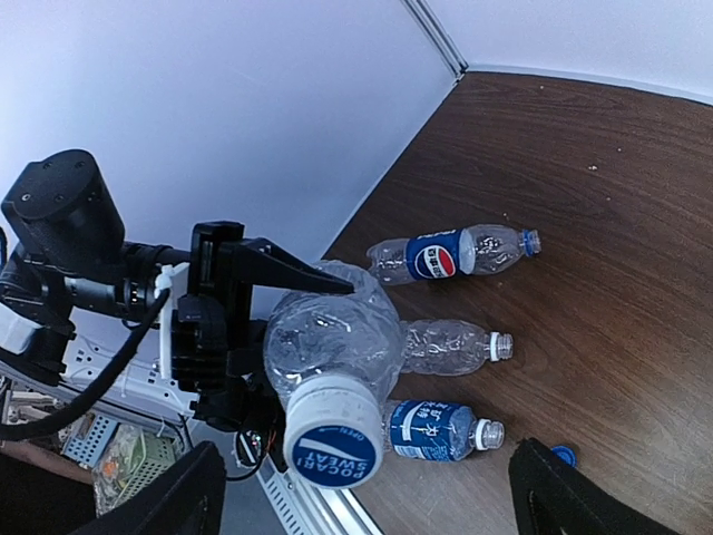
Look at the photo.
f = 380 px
Locate the cap located at (332, 434) first; is the Pepsi bottle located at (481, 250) on its left or right side in the image?
Answer:
Right
The cap located at (332, 434) is the target. Does the Pepsi bottle need to go farther from the camera or closer to it to reach it? Answer with one word.
Answer:
Closer
